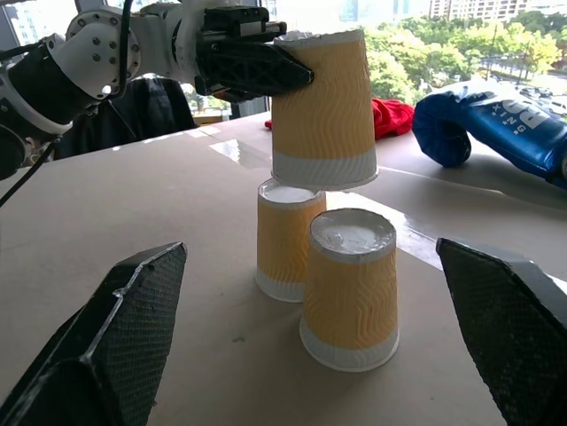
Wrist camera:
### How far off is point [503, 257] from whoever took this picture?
Around 75 millimetres.

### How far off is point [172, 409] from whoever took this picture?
Around 203 millimetres.

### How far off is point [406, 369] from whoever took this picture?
Around 217 millimetres.

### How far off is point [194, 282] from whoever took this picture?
Around 310 millimetres.

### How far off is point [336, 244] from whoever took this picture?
Around 207 millimetres.

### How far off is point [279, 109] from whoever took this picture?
Around 219 millimetres.

